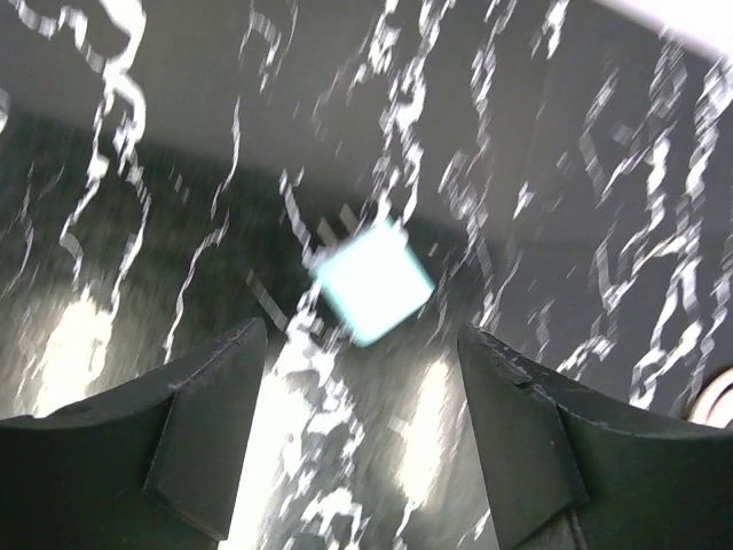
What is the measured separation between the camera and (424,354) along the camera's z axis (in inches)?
9.57

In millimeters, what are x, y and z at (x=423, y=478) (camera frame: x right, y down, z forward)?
(31, 111, 247)

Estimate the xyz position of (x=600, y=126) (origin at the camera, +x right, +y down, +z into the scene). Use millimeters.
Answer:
(141, -93, 268)

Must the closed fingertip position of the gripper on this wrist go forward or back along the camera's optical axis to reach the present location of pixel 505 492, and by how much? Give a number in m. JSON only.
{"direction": "back", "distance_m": 0.046}

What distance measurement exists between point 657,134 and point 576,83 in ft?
0.226

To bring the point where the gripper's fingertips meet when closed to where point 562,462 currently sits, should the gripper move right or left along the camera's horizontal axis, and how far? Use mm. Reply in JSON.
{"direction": "right", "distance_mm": 35}

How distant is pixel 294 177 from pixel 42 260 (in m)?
0.115

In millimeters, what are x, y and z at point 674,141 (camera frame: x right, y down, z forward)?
(198, -89, 286)

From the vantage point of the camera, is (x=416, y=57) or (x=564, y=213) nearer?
(x=416, y=57)

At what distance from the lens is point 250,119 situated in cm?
21.0

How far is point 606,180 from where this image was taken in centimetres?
27.2

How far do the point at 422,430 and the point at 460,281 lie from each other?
85mm

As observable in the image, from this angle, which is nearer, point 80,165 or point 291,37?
point 80,165

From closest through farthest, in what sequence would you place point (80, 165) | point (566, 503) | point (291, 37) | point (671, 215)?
point (566, 503)
point (80, 165)
point (291, 37)
point (671, 215)

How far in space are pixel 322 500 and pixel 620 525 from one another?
196mm

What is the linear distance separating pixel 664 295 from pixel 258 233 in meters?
0.261

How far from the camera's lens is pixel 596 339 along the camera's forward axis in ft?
0.906

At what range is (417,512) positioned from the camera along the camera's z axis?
247 mm

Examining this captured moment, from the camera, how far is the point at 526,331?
0.857 feet

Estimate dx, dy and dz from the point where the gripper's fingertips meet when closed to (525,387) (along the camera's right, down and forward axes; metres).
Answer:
(0.035, 0.003, -0.057)

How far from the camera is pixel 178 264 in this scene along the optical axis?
0.205 meters

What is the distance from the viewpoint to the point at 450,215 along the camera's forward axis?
0.243 m

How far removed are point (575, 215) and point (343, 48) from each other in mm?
163

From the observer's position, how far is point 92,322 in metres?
0.196

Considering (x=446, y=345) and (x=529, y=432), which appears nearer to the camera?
(x=529, y=432)

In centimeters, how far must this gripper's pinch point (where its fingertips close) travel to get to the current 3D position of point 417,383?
10.5

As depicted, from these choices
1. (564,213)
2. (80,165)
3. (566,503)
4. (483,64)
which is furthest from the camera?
(564,213)
